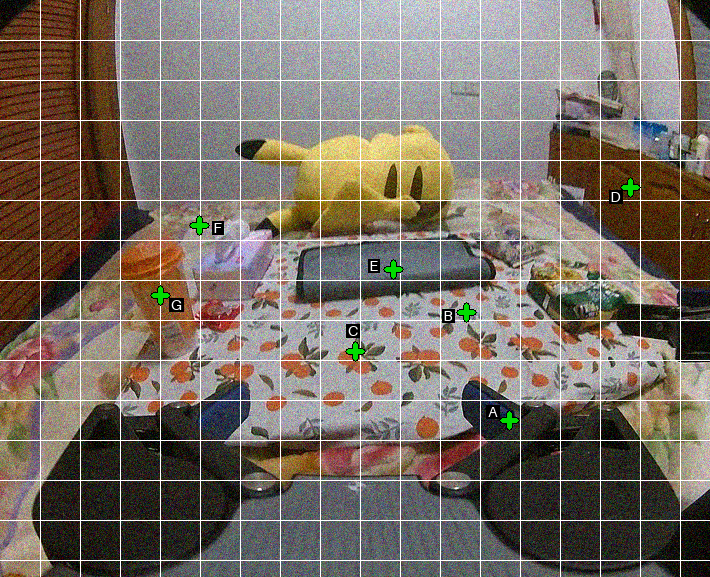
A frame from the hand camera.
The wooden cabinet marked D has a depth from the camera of 103.9 centimetres.
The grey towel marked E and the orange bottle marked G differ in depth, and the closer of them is the orange bottle.
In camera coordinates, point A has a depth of 10.0 centimetres.
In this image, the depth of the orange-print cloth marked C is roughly 37.0 centimetres.
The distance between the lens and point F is 82.2 centimetres.
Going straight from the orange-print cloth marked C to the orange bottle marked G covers 23.1 centimetres.
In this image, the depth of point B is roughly 42.5 centimetres.
